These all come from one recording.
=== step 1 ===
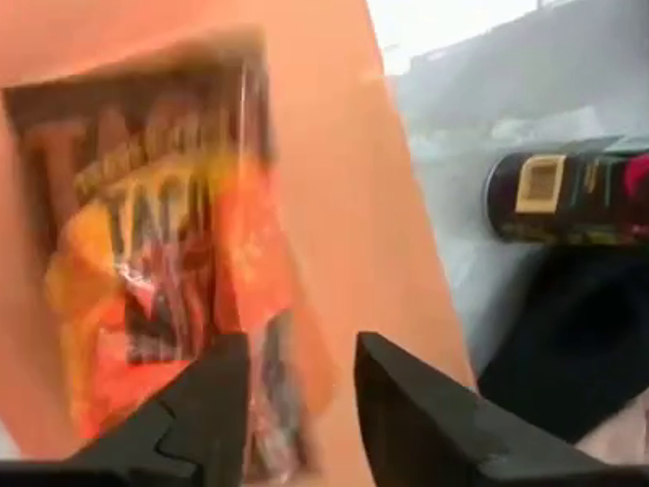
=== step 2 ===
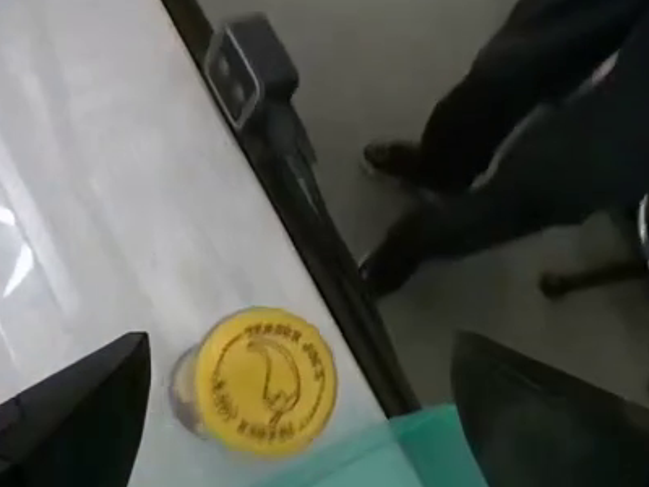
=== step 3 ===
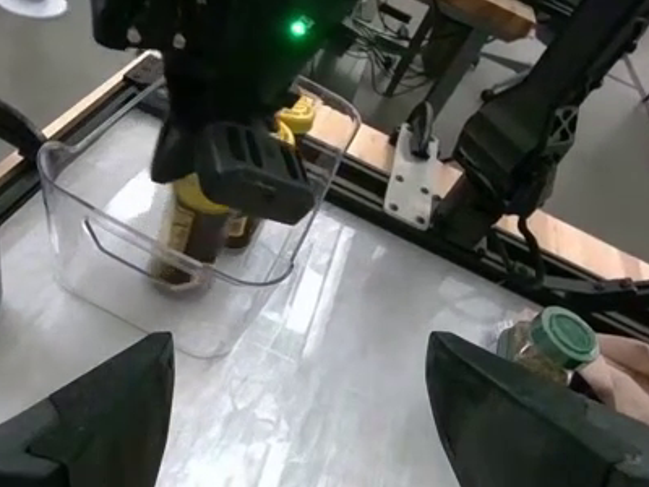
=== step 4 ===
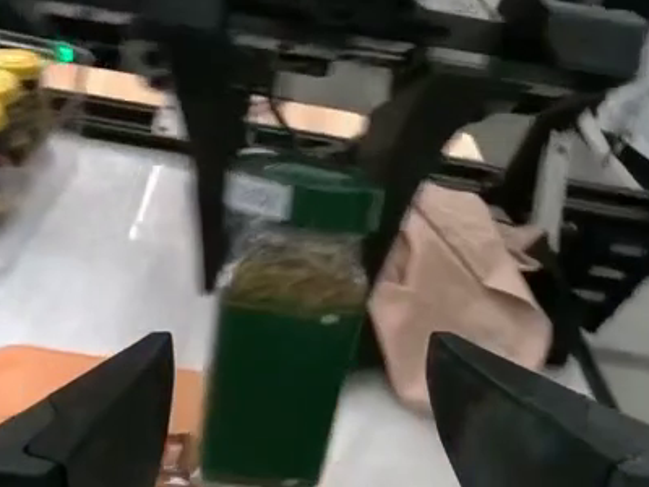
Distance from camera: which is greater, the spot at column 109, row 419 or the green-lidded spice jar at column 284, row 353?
the green-lidded spice jar at column 284, row 353
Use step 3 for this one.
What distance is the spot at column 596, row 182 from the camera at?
116.6 in
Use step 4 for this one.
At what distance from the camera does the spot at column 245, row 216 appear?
5.4 in
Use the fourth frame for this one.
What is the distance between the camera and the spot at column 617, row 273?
29.3 in
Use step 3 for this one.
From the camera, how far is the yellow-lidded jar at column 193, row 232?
13.9 in
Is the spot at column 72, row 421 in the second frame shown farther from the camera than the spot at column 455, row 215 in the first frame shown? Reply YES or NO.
NO
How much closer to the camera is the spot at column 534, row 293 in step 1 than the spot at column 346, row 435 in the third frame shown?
2.3 in
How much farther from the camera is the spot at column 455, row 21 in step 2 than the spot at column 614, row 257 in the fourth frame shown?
30.6 in
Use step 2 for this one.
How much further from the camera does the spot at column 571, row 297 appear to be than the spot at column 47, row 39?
43.7 in
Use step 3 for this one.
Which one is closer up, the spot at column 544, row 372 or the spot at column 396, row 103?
the spot at column 544, row 372
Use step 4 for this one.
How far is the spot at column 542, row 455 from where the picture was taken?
2.9 in
